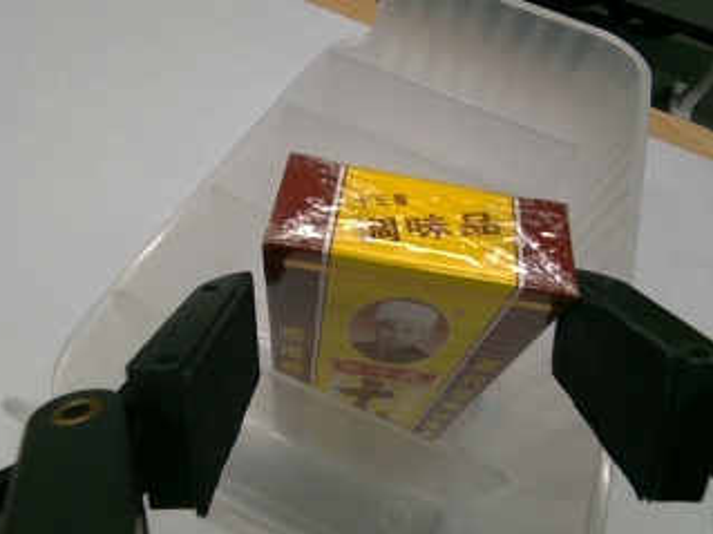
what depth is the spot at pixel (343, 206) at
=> 79 mm
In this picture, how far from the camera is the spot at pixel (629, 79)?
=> 209 mm
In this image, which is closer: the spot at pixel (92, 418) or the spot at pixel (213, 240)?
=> The spot at pixel (92, 418)
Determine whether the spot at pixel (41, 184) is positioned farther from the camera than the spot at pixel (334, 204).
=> Yes
